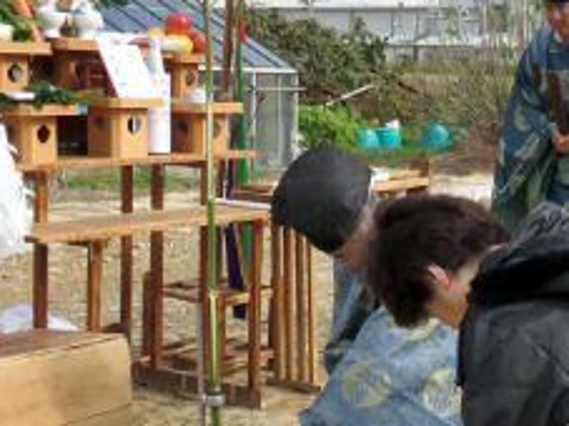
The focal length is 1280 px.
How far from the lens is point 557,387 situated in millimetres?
1856

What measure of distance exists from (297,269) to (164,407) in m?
0.80

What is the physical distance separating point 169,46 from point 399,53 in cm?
1308

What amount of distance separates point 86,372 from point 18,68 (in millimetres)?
1127

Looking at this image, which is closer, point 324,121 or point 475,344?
point 475,344

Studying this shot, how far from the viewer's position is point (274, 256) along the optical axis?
18.0ft

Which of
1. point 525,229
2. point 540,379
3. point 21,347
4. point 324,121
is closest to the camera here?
point 540,379

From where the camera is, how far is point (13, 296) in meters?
8.15

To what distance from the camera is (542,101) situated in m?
5.48

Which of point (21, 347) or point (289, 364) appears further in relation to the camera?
point (289, 364)

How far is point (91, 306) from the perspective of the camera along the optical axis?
565 cm

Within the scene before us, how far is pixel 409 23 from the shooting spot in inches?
995

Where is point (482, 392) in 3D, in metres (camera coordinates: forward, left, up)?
(1.93, -0.30, -0.27)

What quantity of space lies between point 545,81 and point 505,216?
2.10ft

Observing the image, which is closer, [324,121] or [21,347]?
[21,347]

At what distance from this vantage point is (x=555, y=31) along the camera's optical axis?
5.39m

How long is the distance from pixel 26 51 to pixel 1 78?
0.14m

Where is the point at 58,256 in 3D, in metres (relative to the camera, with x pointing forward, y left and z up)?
(9.67, 1.57, -0.32)

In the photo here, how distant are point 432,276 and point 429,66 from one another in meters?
13.7

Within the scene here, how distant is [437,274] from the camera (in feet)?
7.68

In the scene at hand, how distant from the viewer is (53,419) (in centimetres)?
443

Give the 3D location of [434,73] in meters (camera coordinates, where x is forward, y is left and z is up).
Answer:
(15.76, -1.85, 1.72)

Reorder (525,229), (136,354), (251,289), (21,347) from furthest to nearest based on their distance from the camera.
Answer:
1. (136,354)
2. (251,289)
3. (21,347)
4. (525,229)
